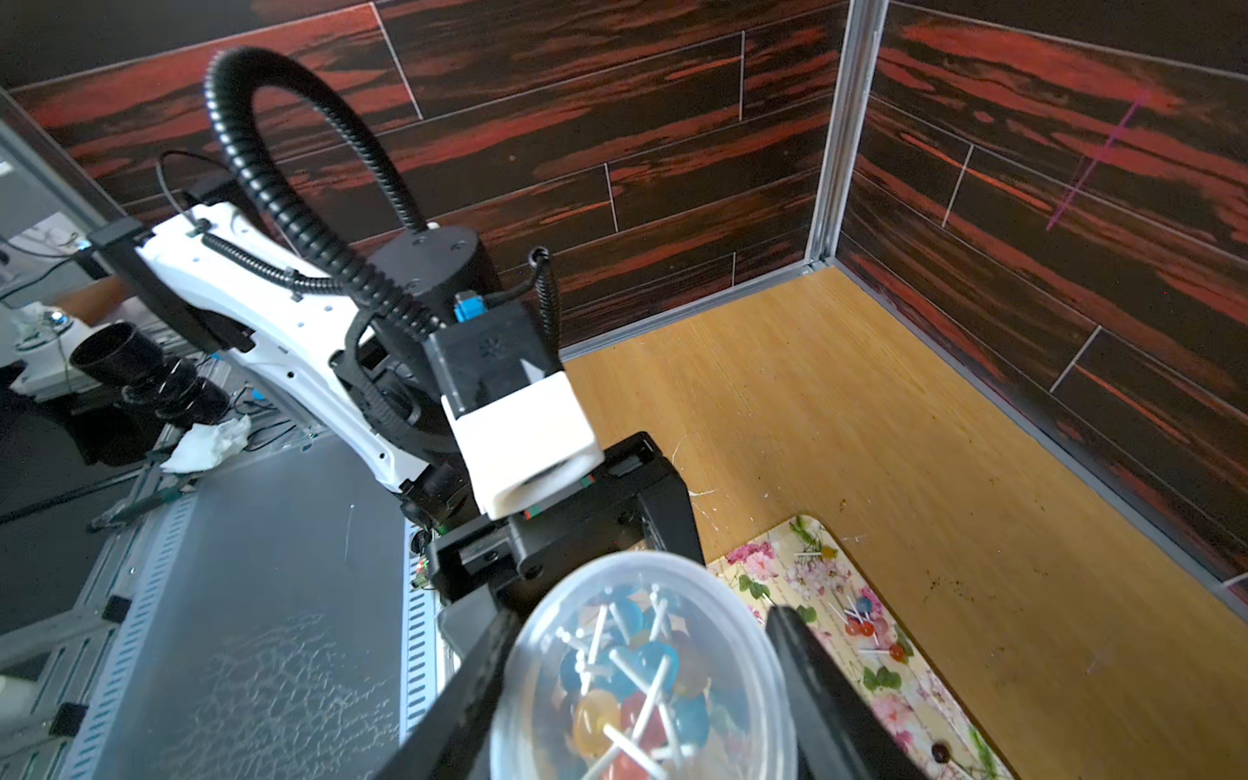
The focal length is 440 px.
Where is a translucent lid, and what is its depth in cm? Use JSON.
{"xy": [647, 602], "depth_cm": 9.1}
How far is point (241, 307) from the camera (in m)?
0.30
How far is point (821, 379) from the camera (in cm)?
68.1
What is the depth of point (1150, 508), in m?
0.49
